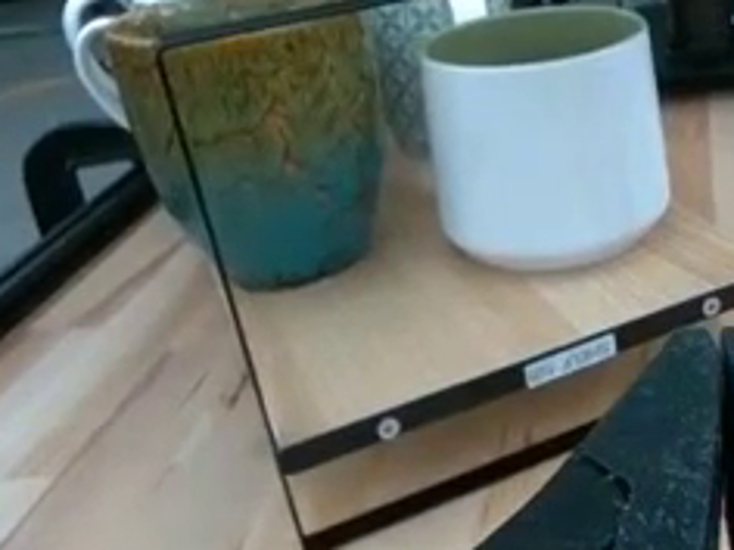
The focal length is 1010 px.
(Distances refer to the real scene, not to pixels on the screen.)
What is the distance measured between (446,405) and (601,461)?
11.02 inches

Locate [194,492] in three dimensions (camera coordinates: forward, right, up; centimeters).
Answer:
(41.0, -6.1, -8.0)

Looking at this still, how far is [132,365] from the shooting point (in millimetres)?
512

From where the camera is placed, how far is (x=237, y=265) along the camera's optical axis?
1.454 feet

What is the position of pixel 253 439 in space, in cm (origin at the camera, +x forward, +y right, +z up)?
(43.3, -4.2, -6.5)

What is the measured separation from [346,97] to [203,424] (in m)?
0.15

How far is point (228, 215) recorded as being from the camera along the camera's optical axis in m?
0.43

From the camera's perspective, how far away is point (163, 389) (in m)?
0.48

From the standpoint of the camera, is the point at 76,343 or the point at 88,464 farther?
the point at 76,343

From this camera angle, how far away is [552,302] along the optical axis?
39.0cm

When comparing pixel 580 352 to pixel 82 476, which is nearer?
pixel 580 352

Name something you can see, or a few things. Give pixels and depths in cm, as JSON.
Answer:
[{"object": "mugs", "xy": [545, 132], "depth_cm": 38.1}]

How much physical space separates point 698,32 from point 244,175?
1.339 ft

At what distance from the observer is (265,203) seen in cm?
42.4

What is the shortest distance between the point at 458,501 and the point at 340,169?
144 mm

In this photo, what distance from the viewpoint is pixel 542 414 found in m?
0.37

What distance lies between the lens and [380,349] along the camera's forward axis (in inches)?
15.29
